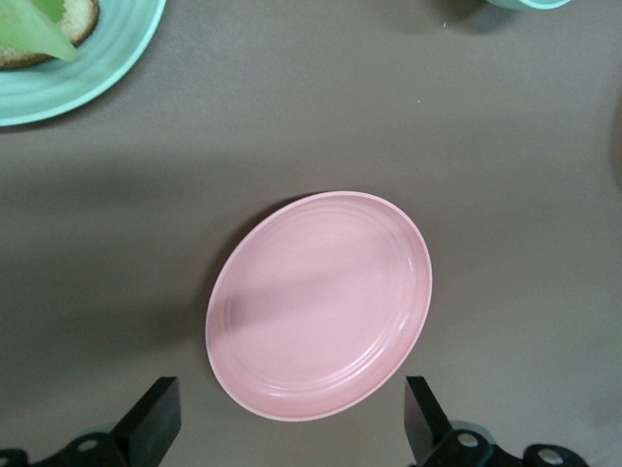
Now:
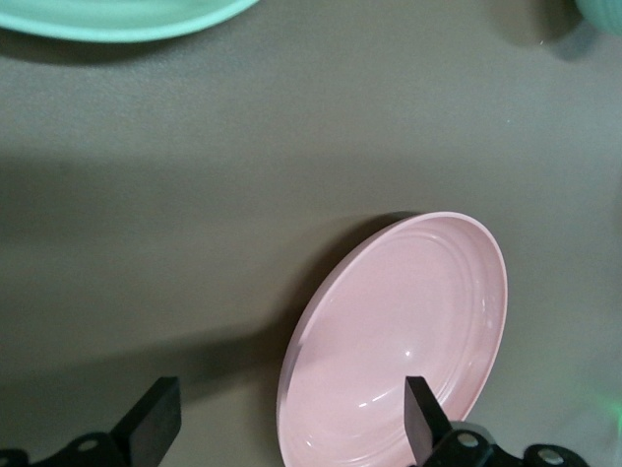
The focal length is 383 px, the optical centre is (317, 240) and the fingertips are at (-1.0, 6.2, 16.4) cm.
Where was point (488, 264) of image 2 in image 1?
[404, 228]
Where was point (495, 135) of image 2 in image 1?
[404, 115]
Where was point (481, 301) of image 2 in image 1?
[408, 261]
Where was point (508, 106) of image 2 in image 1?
[417, 88]
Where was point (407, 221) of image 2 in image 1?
[299, 201]
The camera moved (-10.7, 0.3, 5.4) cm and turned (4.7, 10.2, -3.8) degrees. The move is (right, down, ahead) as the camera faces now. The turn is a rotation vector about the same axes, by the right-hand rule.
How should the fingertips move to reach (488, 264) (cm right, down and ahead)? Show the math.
Match in image 1: (404, 228)
Lens distortion: small
Without the rotation = (404, 228) rotated by (-4.7, -10.2, 3.8) degrees = (334, 263)
Parallax in x = 334 - 488 = -154 px
Pixels from centre = 334 - 317 = 17 px
Depth = (focal length · move right - pixels from centre · move ahead) / parallax = (383 · (-10.7) - 17 · 5.4) / (-154) = (-4098.1 - 91.8) / (-154) = -4189.9 / (-154) = 27.2 cm
Right of the camera ≈ 12.3 cm
Down from the camera ≈ 1.7 cm
Offset = (right, down, depth) - fingertips = (12.3, 1.7, 27.2) - (-1.0, 6.2, 16.4) = (13.3, -4.5, 10.8) cm
Would closing now pinch that exact spot? no
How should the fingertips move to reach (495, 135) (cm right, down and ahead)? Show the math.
Match in image 1: (404, 115)
Lens distortion: small
Without the rotation = (404, 115) rotated by (-4.7, -10.2, 3.8) degrees = (340, 155)
Parallax in x = 340 - 495 = -155 px
Pixels from centre = 340 - 317 = 23 px
Depth = (focal length · move right - pixels from centre · move ahead) / parallax = (383 · (-10.7) - 23 · 5.4) / (-155) = (-4098.1 - 124.2) / (-155) = -4222.3 / (-155) = 27.2 cm
Right of the camera ≈ 12.8 cm
Down from the camera ≈ -7.5 cm
Offset = (right, down, depth) - fingertips = (12.8, -7.5, 27.2) - (-1.0, 6.2, 16.4) = (13.8, -13.7, 10.8) cm
Would closing now pinch that exact spot? no
